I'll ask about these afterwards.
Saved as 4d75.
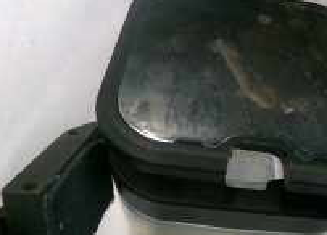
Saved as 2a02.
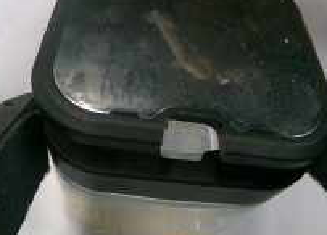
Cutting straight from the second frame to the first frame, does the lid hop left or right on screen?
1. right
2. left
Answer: 1
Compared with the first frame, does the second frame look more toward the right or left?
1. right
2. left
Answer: 1
